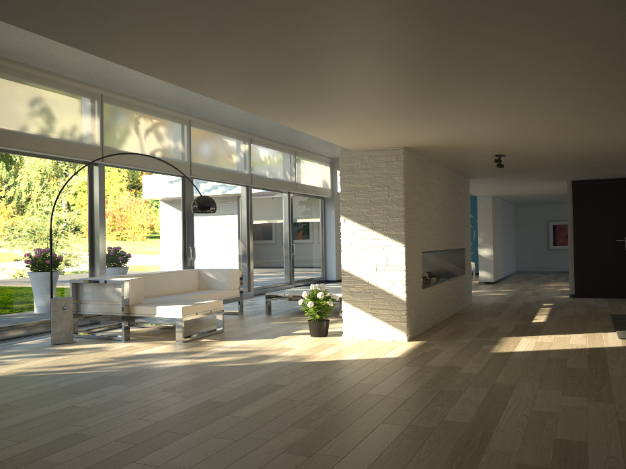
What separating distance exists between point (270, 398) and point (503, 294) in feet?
25.3

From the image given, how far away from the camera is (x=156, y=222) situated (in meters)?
8.76

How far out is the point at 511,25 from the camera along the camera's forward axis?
103 inches

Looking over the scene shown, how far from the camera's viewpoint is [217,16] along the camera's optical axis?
246 centimetres

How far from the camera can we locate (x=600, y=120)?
4784 millimetres

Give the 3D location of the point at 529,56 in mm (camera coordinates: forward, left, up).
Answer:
(3063, -1118, 918)

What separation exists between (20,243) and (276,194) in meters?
6.21

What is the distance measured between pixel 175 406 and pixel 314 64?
88.4 inches

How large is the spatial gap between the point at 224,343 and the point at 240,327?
113cm

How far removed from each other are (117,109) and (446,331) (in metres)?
5.12

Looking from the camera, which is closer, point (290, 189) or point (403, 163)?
point (403, 163)

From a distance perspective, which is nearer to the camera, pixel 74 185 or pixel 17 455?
pixel 17 455

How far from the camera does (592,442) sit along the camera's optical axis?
115 inches

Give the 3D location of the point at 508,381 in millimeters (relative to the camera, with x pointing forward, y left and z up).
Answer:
(4200, -1383, -1043)

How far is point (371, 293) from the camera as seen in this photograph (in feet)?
20.0

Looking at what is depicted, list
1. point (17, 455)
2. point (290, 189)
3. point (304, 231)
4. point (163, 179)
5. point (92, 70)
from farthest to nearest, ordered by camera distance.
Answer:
point (304, 231), point (290, 189), point (163, 179), point (92, 70), point (17, 455)

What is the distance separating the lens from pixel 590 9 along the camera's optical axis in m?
2.44

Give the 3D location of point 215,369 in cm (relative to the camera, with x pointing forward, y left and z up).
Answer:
(484, 79, -109)

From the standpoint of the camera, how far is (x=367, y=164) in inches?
241

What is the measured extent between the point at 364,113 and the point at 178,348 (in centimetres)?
299

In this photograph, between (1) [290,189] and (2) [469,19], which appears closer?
(2) [469,19]

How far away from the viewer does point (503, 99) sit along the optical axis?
401 cm

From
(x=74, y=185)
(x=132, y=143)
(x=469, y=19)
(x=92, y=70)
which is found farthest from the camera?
(x=132, y=143)
